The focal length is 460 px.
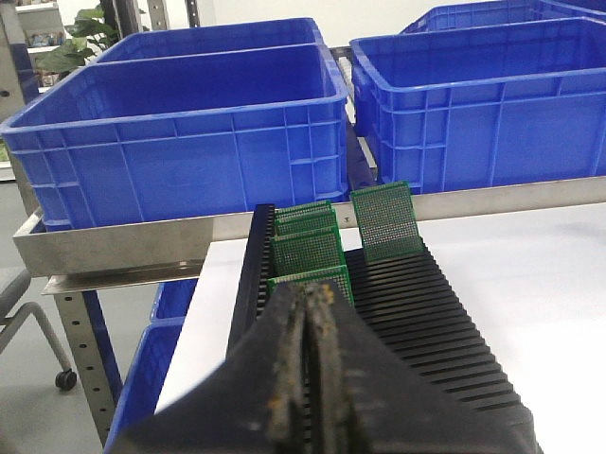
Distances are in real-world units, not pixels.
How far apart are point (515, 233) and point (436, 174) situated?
0.120m

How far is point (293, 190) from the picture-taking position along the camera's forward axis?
61.2 cm

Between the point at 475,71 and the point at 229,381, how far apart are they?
88.3 centimetres

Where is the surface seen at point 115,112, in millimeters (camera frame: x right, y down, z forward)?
(-340, -170, 846)

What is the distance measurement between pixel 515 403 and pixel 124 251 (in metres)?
0.511

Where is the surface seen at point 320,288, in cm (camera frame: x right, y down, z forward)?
(0.4, 2.1, 11.7)

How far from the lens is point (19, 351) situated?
1671 millimetres

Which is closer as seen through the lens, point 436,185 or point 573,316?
point 573,316

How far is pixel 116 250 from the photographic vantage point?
2.063 ft

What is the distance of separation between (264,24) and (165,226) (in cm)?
65.1

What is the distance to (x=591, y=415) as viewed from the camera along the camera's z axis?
314 millimetres

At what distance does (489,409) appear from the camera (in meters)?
0.287

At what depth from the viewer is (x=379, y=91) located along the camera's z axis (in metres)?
0.584

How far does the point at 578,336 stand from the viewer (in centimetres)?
38.8

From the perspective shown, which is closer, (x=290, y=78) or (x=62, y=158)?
(x=62, y=158)

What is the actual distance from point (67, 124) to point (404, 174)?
41.8 centimetres

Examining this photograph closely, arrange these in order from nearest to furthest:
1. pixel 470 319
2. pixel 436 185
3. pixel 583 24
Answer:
pixel 470 319 < pixel 436 185 < pixel 583 24

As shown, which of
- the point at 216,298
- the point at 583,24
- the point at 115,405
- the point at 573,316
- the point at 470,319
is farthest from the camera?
the point at 115,405

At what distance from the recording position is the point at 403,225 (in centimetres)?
47.5

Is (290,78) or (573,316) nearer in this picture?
(573,316)

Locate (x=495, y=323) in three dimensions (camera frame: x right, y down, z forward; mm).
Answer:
(169, 104, 413)

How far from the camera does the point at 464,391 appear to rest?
0.987ft

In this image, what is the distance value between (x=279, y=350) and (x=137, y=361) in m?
0.944
